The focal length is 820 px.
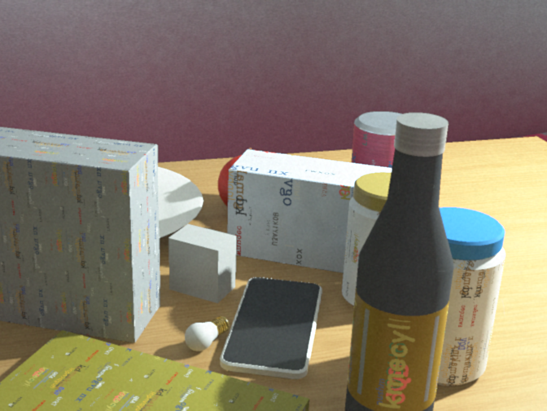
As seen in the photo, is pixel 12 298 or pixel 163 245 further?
pixel 163 245

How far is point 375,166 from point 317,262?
110 mm

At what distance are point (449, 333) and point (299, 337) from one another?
127 mm

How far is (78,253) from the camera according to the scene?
649 millimetres

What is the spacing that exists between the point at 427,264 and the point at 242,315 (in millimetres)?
242

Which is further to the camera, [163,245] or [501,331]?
[163,245]

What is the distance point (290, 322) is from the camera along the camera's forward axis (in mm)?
697

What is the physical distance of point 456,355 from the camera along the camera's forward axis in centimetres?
62.0

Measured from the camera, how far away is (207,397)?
589 millimetres

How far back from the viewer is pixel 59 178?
626 millimetres

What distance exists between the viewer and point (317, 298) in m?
0.736

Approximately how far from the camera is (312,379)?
63.8 centimetres

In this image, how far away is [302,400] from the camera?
0.590 metres

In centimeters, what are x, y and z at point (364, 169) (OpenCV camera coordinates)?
(8.8, -3.5, 80.0)

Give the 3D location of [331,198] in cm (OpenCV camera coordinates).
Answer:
(5.4, -0.6, 77.0)

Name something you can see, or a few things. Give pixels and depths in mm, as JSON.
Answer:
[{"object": "block", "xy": [202, 262], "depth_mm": 727}, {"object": "phone", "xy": [273, 329], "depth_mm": 686}, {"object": "bottle", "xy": [403, 280], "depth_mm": 500}, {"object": "box", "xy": [292, 208], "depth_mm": 785}]

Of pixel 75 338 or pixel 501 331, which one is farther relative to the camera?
pixel 501 331

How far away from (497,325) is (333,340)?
149mm
